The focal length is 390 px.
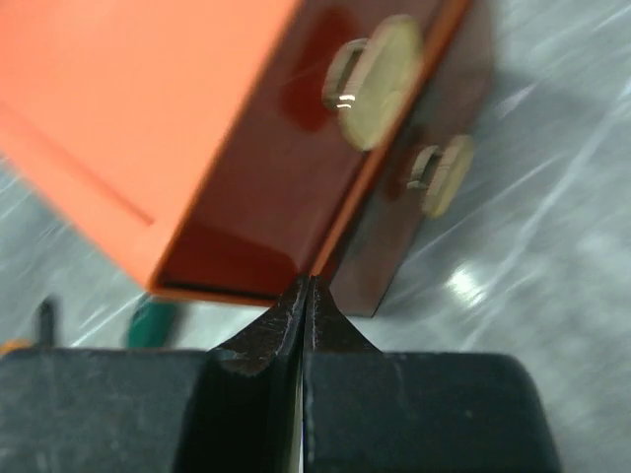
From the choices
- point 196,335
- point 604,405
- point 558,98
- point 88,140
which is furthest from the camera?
point 196,335

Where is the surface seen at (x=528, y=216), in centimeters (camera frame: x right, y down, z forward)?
(10.3, -0.9, 19.4)

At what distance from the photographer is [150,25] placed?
131 mm

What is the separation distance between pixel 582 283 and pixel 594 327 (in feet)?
0.066

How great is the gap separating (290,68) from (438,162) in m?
0.098

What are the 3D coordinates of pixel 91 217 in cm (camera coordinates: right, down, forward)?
(-7.3, -0.5, 12.1)

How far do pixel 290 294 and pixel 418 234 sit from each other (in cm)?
11.9

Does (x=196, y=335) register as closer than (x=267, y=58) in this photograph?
No

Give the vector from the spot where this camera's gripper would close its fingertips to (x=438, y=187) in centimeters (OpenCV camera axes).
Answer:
(5.8, -4.0, 2.9)

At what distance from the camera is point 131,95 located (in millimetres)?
127

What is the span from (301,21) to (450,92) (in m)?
0.098

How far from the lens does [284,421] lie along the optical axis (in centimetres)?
6.2

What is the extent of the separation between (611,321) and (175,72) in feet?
0.655

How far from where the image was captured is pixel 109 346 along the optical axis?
0.319 meters

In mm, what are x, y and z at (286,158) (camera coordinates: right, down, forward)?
(-11, -23, 115)

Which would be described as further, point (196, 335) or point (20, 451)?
point (196, 335)

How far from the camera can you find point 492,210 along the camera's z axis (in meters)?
0.203

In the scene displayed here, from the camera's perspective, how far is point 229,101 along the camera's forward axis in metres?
0.100

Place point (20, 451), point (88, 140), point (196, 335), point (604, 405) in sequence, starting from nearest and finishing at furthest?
point (20, 451), point (88, 140), point (604, 405), point (196, 335)

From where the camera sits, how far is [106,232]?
114mm

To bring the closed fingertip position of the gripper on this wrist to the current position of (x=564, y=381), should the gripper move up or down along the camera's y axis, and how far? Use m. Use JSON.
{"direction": "down", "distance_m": 0.048}

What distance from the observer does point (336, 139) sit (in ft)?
0.420

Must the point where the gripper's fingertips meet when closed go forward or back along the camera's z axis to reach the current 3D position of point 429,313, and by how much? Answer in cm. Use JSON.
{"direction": "forward", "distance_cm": 5.7}

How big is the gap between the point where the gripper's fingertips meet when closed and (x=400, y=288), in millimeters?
84

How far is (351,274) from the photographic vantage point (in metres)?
0.173

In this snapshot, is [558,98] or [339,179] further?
[558,98]

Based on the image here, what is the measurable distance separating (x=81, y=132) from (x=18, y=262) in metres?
0.382
